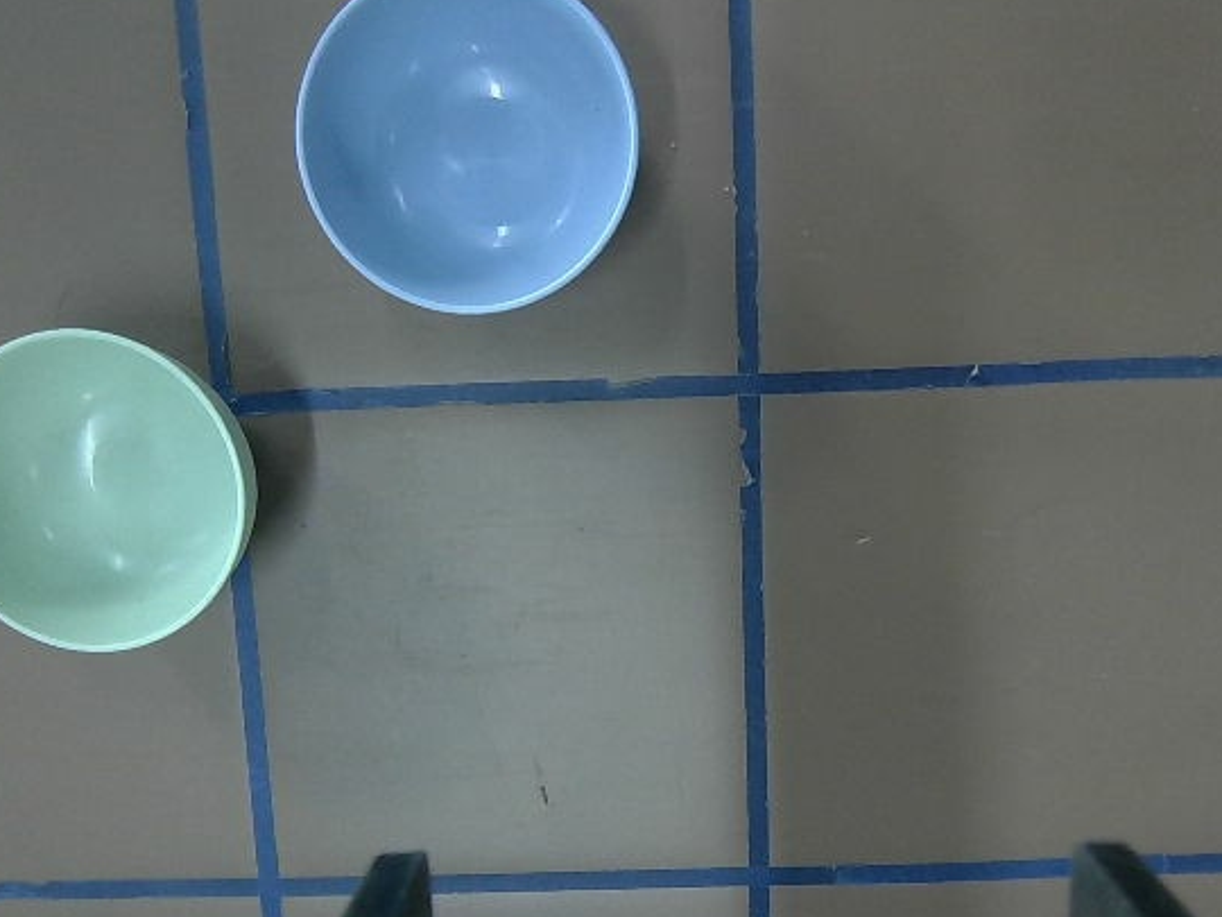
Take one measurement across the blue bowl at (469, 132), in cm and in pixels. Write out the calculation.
Actual size ≈ 13.5 cm
Edges: (297, 134), (639, 134)
Size in the image = 639 − 297 = 342 px
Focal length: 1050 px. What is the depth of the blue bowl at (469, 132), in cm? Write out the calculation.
Distance from the camera = focal length × actual size ÷ size in the image = 1050 × 13.5 ÷ 342 = 41.4 cm
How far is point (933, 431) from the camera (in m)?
0.476
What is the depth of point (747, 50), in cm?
45.4
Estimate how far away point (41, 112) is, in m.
0.466
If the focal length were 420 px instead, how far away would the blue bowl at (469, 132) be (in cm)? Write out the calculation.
Distance from the camera = focal length × actual size ÷ size in the image = 420 × 13.5 ÷ 342 = 16.6 cm
